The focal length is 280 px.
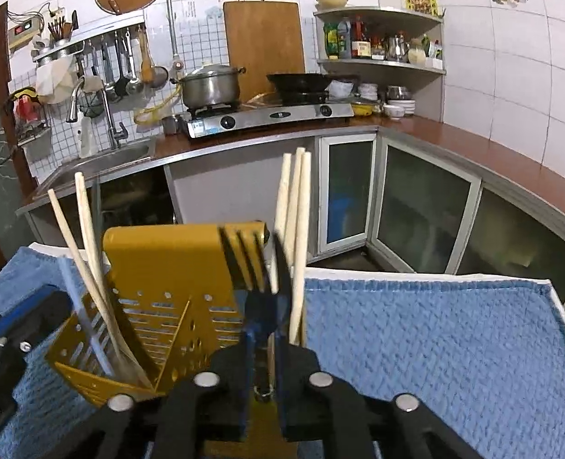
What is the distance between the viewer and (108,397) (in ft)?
0.384

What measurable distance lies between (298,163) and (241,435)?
125mm

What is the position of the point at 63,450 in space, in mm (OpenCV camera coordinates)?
(-51, 51, 34)

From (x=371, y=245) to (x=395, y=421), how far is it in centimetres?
148.6

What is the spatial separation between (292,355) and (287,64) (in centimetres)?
164.9

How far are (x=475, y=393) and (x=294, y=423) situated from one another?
260 millimetres

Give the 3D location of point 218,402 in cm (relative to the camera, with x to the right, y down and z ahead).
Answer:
(-1.7, 4.8, 6.6)

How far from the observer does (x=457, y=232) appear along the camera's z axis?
920mm

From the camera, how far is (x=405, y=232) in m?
1.239

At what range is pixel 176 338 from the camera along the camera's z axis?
14.4 cm

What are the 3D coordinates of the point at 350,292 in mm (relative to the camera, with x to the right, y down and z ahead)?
(84, 76, 333)

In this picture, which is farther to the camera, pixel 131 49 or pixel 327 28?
pixel 327 28

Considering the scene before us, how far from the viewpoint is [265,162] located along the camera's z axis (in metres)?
1.119

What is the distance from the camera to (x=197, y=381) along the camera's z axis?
0.232 ft

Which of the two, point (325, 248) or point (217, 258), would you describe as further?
point (325, 248)

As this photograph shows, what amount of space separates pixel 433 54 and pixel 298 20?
0.781m

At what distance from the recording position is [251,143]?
0.976 meters

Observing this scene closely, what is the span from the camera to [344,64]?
1478 mm

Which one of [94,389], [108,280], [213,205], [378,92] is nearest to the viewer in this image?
[94,389]

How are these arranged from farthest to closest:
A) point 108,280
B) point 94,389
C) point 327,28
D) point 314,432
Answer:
point 327,28 > point 108,280 > point 94,389 > point 314,432

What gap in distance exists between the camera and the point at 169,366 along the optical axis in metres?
0.128

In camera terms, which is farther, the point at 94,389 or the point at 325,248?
the point at 325,248

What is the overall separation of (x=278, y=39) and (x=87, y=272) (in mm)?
1607
